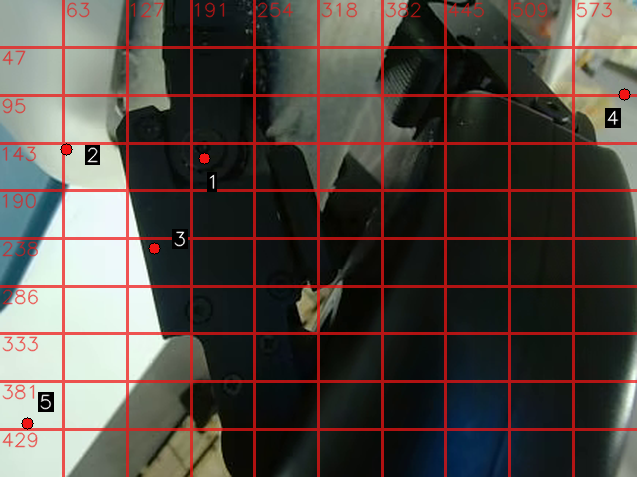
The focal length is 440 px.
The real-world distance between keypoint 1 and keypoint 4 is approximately 582.4 cm.
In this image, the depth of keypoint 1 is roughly 7.3 cm.
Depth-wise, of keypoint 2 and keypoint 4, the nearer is keypoint 2.
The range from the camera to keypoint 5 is 52.9 cm.
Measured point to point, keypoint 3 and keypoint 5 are 58.7 cm apart.
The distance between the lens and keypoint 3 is 7.4 cm.
